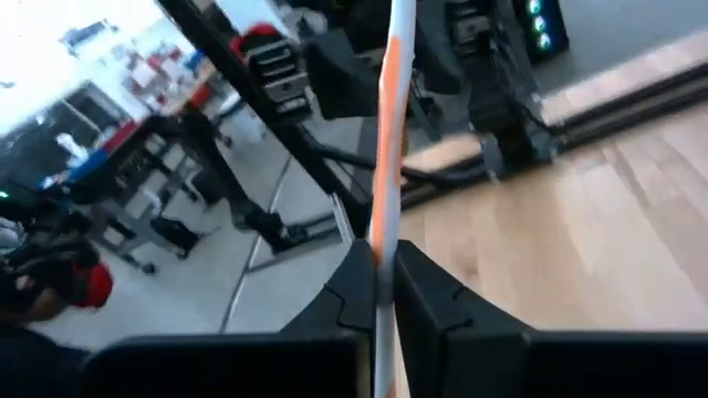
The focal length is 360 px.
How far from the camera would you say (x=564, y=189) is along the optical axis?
586 mm

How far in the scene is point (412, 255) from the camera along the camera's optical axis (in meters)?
0.093

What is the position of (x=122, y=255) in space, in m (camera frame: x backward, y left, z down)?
(-3.707, 2.397, 0.620)

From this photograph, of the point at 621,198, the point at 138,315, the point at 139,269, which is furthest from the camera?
the point at 139,269

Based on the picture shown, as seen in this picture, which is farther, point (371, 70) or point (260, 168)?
point (260, 168)

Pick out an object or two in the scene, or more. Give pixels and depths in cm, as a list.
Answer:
- toothbrush [389,132]: 9.8 cm

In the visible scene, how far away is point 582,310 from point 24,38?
5.419 meters

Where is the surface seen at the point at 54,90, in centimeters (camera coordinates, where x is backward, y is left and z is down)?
(-392.2, 328.4, -117.2)

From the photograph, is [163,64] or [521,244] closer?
[521,244]

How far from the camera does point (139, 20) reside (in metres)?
4.463

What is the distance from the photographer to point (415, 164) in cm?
87.6

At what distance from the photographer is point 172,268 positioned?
3559 millimetres

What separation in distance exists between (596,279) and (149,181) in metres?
4.225

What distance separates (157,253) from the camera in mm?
4002

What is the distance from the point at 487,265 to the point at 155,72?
499.4 cm

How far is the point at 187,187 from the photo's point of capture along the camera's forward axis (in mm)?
4216

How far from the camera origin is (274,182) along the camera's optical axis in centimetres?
355.3

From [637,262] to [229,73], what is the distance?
2.188 ft
